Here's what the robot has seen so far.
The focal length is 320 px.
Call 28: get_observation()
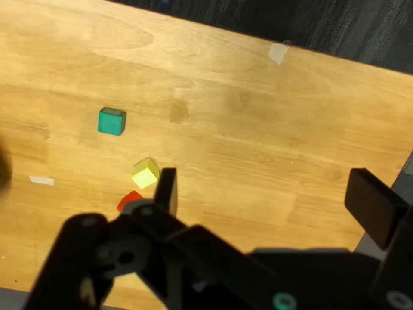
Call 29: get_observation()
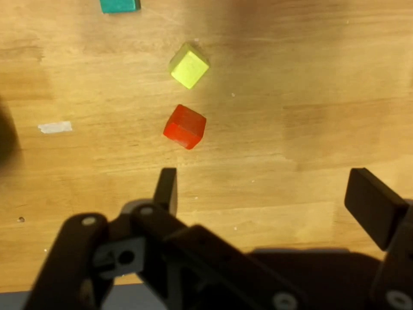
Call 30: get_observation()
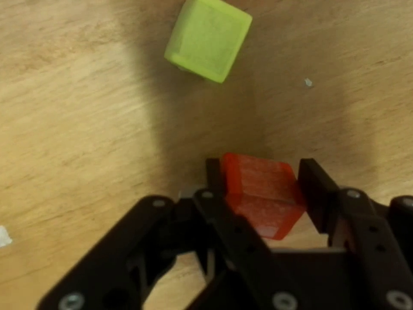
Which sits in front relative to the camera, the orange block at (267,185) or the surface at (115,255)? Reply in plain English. The surface at (115,255) is the nearer one.
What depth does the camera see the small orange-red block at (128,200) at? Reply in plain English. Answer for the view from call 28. That's 54.4 cm.
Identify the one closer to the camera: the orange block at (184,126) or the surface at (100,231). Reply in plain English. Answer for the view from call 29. The surface at (100,231) is in front.
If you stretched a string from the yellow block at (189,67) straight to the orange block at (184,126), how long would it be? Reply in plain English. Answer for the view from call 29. Straight line: 6.2 cm.
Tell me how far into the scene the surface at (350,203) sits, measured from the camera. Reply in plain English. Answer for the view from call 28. Roughly 15.8 cm from the viewpoint.
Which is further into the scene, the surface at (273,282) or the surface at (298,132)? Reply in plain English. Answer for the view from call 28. The surface at (298,132) is the farther one.
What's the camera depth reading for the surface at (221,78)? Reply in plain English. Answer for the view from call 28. I'd estimate 45.3 cm.
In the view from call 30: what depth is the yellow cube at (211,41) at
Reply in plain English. Somewhere near 14.0 cm.
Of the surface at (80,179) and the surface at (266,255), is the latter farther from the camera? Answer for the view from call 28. No
